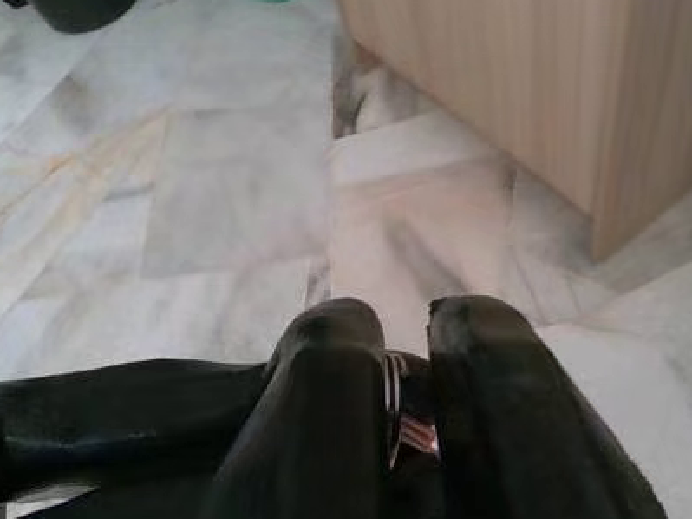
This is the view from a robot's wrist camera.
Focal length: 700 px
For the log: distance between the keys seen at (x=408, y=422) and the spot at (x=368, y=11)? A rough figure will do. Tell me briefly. roughly 106 cm
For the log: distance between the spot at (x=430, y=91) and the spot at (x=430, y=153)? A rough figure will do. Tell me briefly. roughly 10 cm
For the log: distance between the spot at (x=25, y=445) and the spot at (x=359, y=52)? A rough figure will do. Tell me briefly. roughly 119 cm
